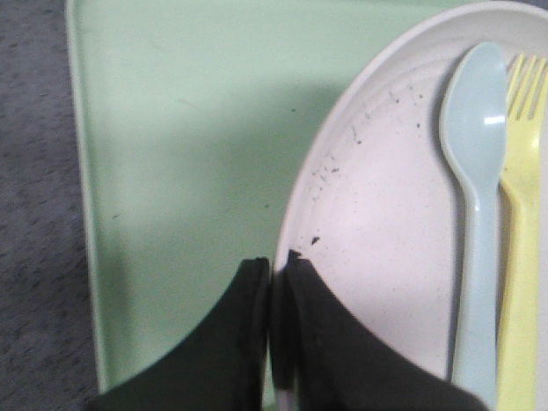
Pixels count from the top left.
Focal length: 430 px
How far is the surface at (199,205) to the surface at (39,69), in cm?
11.4cm.
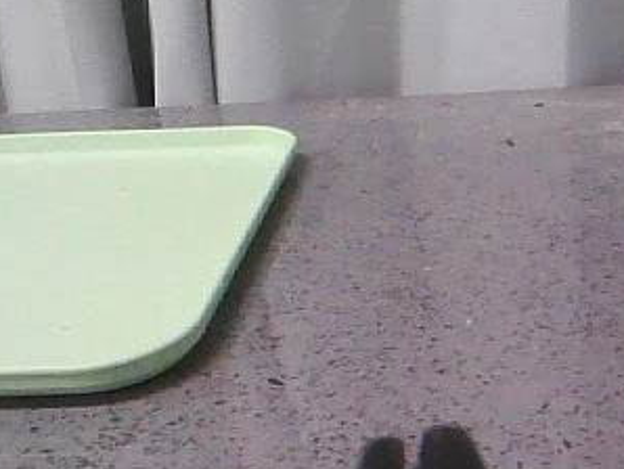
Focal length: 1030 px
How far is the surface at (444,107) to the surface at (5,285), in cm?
29.8cm.
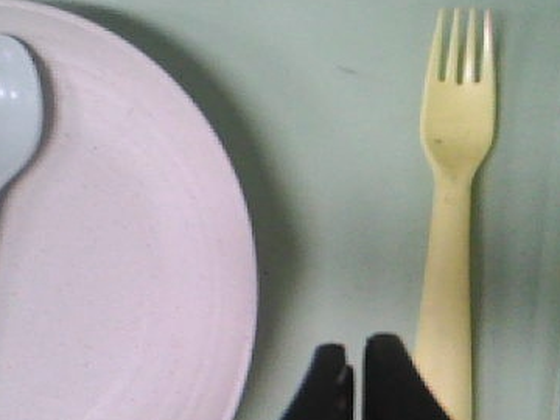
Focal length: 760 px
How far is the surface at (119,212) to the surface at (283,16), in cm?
9.0cm.
